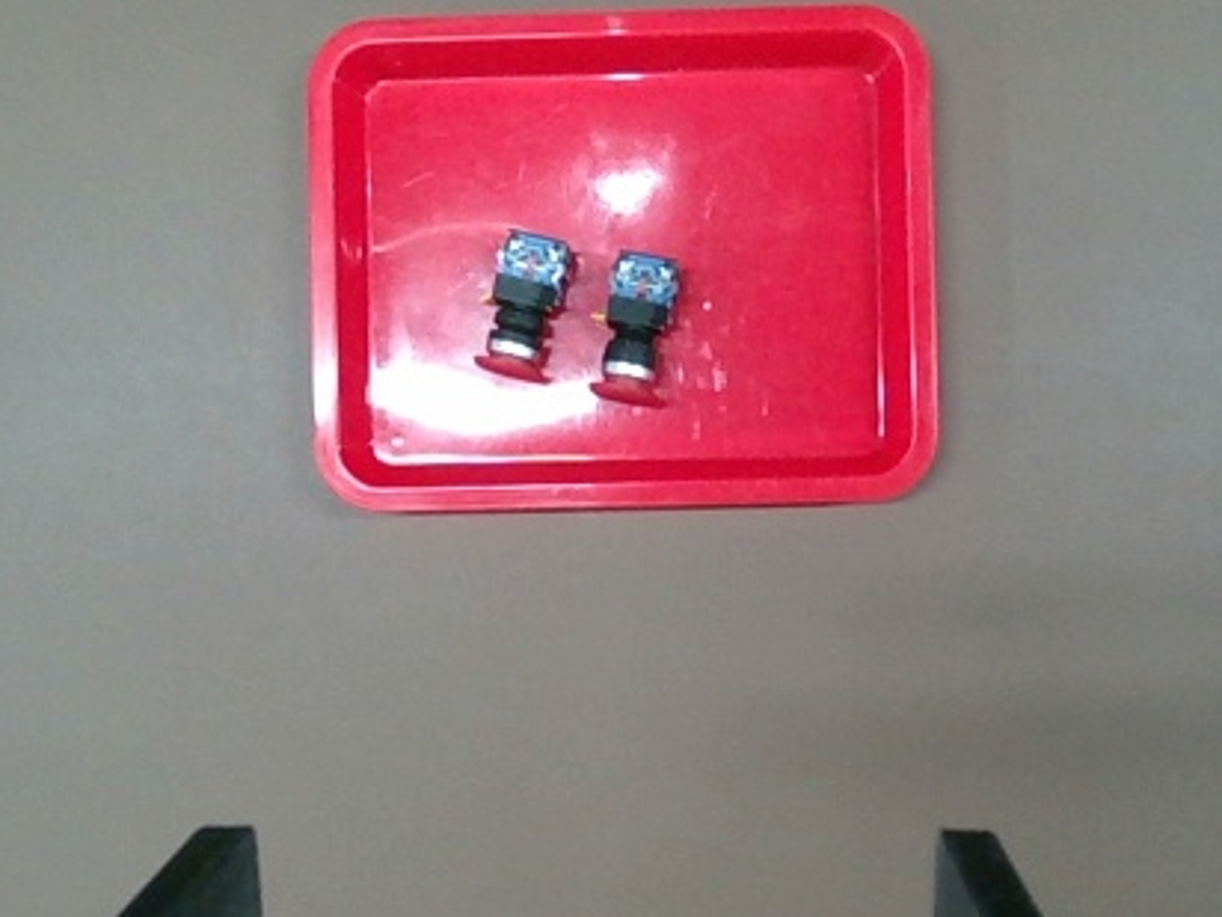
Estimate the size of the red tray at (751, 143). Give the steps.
Physical span ~ 33.3 cm
Opposite edges: (312, 266), (932, 252)
Span in the image = sqrt((932 - 312)**2 + (266 - 252)**2) = 620 px
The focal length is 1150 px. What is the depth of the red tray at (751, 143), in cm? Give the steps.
Depth = focal length * physical span / span in the image = 1150 * 33.3 / 620 = 61.8 cm
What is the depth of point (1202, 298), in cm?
63.8
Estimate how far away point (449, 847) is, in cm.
63.8
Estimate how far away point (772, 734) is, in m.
0.64
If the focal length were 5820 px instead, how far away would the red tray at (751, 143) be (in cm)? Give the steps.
Depth = focal length * physical span / span in the image = 5820 * 33.3 / 620 = 312.6 cm
